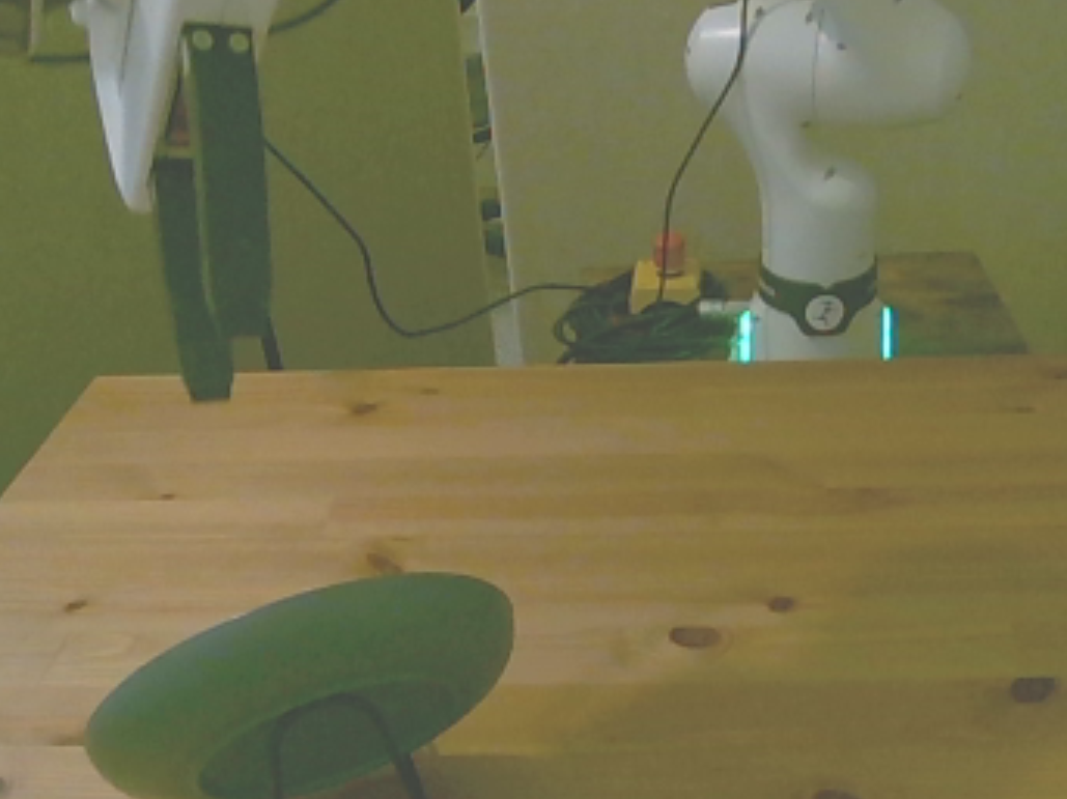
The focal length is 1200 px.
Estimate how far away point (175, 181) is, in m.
0.48
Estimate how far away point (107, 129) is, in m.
0.52
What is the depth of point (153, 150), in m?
0.49
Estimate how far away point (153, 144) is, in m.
0.48
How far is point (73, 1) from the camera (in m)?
0.50
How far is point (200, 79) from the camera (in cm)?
39.2
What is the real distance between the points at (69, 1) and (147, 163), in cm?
8.0
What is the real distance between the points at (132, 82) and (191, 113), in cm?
8.5
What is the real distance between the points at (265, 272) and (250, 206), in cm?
2.2
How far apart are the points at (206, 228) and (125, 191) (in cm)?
15.1
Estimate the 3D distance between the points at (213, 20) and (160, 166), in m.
0.10
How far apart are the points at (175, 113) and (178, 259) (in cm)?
5.6
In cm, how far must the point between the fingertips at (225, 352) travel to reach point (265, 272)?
5.1
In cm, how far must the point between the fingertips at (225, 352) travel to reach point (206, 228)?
5.9
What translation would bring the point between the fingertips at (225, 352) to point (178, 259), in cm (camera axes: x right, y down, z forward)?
-3.1, -4.0, 3.6
